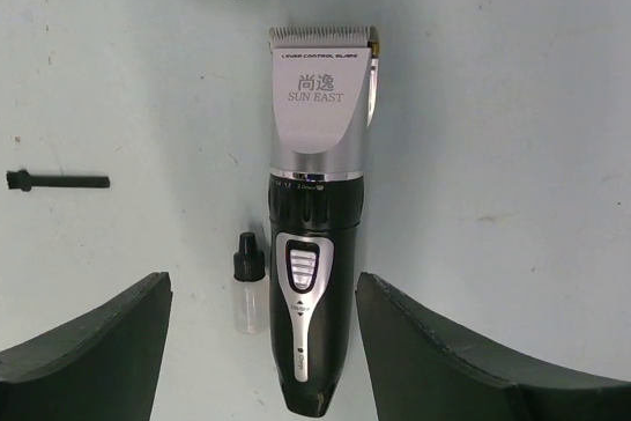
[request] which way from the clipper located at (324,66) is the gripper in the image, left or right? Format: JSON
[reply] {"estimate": "left"}
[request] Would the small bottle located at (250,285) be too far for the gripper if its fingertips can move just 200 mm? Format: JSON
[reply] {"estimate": false}
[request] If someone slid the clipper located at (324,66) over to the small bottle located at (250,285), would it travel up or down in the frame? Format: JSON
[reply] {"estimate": "down"}
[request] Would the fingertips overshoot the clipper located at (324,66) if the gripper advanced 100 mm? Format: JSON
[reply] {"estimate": true}
